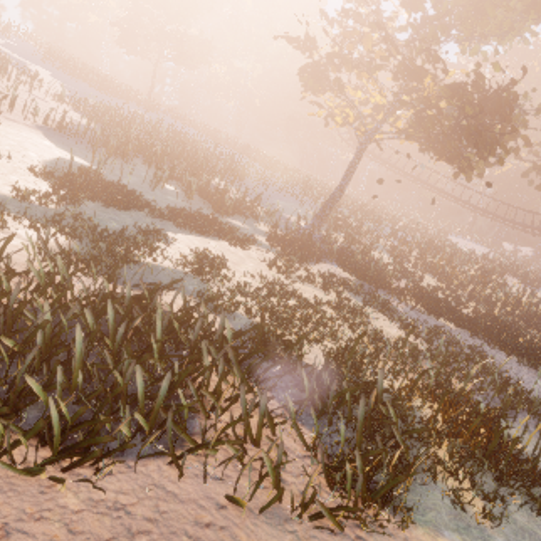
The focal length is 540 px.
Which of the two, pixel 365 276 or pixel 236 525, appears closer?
pixel 236 525

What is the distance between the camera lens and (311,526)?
606 cm

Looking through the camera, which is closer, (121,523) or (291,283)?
(121,523)

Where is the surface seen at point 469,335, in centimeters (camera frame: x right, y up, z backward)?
(725, -234, -1945)

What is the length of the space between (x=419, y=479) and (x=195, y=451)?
144 inches

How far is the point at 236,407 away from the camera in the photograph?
803cm

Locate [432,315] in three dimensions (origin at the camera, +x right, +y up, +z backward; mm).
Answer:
(6221, -1687, -20486)

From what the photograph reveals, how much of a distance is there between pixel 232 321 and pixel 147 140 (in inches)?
759

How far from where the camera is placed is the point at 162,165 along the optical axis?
24.1m

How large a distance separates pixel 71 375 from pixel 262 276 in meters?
9.06

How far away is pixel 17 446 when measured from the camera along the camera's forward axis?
5.20m

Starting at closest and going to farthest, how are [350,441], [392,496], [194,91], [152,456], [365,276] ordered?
[152,456], [392,496], [350,441], [365,276], [194,91]

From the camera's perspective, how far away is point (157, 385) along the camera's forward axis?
25.6ft

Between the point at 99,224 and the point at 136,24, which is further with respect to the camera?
the point at 136,24

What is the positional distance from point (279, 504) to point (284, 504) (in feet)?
0.23

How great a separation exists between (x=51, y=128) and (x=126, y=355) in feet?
62.8

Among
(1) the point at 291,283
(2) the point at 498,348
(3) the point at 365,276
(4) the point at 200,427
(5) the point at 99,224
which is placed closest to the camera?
(4) the point at 200,427

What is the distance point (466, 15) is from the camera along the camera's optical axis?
70.7 ft

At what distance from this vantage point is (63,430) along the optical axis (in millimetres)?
5675

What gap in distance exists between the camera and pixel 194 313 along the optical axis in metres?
11.4

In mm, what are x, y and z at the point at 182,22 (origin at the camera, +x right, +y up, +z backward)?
(-8270, 23376, -50307)

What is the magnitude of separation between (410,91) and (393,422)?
57.3ft

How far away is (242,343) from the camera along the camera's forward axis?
1013cm
